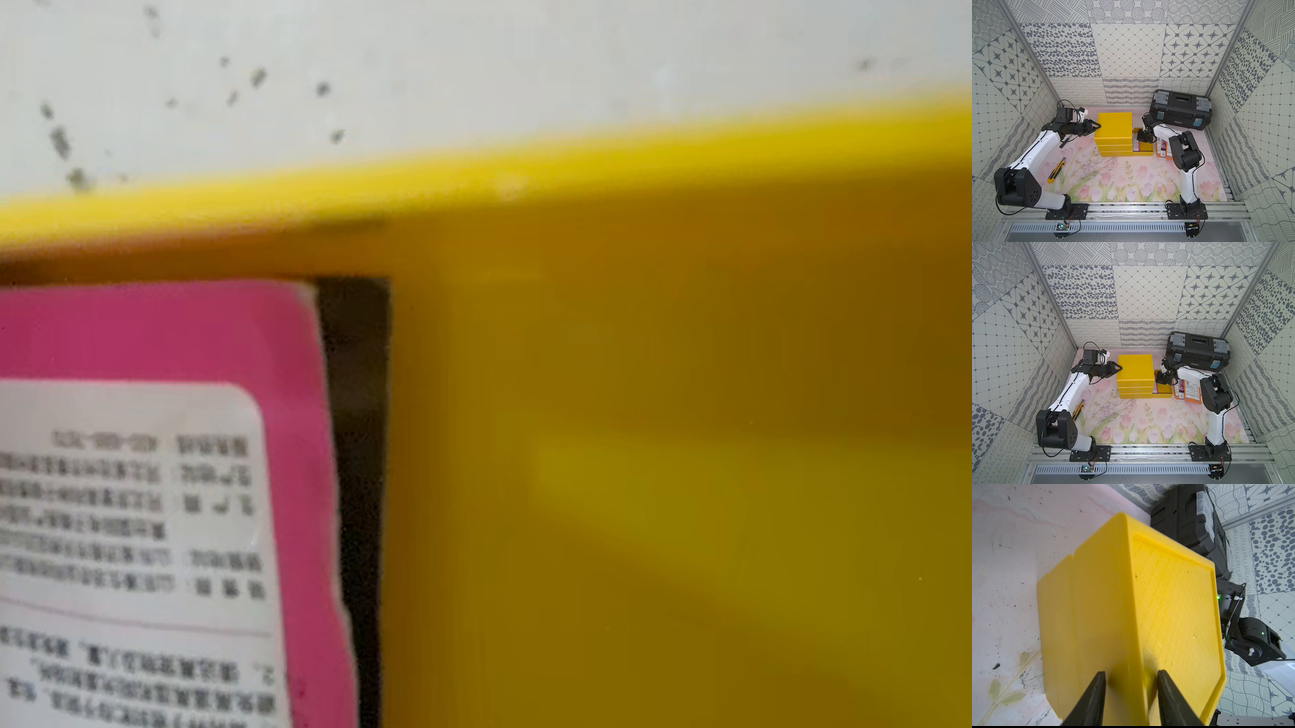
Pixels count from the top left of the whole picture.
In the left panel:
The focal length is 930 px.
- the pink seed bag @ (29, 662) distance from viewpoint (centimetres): 9.7
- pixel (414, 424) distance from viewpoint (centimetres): 9.9
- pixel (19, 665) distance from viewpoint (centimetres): 9.7
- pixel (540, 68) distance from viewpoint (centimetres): 9.4
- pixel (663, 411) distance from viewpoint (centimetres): 9.2
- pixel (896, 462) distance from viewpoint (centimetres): 8.7
